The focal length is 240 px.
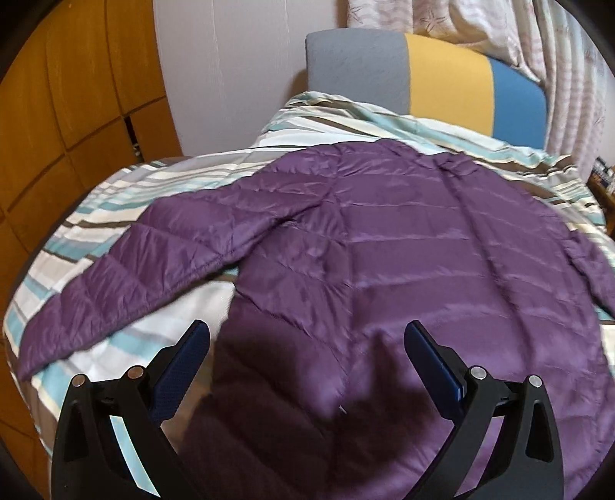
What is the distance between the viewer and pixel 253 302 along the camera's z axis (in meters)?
0.168

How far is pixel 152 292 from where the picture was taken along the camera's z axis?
0.175 meters

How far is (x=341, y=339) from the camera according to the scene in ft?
0.476

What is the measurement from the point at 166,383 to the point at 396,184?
0.288 meters

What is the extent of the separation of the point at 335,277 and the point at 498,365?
0.143m

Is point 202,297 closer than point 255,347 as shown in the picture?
No

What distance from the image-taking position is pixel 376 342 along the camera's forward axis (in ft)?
0.459

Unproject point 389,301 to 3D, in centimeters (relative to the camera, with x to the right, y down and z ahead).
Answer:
(5.8, 3.1, 15.9)

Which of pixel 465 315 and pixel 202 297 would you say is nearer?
pixel 465 315

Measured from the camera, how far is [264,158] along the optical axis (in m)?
0.371

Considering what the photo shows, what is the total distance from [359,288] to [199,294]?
13.6 cm

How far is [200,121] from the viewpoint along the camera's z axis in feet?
3.866

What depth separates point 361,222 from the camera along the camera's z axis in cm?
22.1

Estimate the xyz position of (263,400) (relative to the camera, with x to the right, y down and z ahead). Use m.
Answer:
(-0.026, 0.084, 0.120)

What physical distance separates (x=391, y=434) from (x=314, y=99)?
88.6 cm

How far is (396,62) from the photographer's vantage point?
1.981 ft

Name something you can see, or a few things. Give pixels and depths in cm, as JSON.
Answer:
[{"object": "purple quilted jacket", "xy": [404, 250], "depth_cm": 19.4}]
